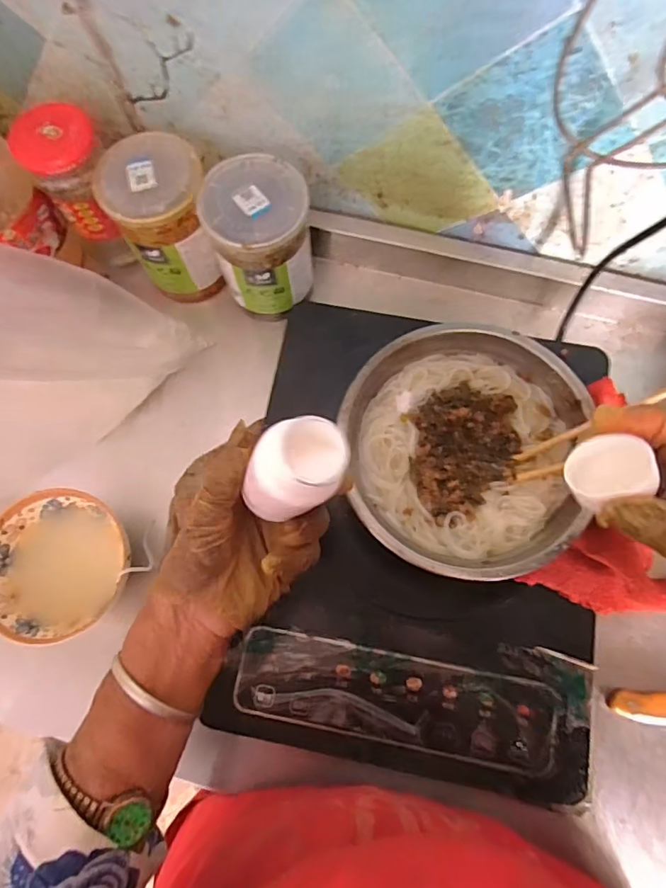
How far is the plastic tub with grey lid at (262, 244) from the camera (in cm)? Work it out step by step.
Edge pixels: (256, 152), (256, 316)
Actual size ≈ 14.5 cm
Apparent size = 316 - 152 = 164 px
Focal length ≈ 510 px
Depth = focal length · actual size / apparent size = 510 · 14.5 / 164 = 45.1 cm
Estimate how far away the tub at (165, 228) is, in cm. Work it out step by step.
Edge pixels: (141, 131), (174, 300)
Actual size ≈ 15.5 cm
Apparent size = √((174 - 141)² + (300 - 131)²) = 172 px
Depth = focal length · actual size / apparent size = 510 · 15.5 / 172 = 46.0 cm
